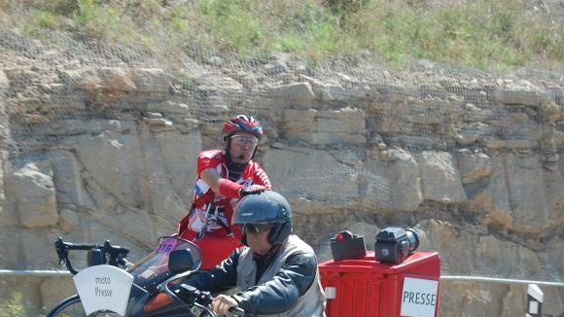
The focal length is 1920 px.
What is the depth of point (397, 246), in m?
13.297
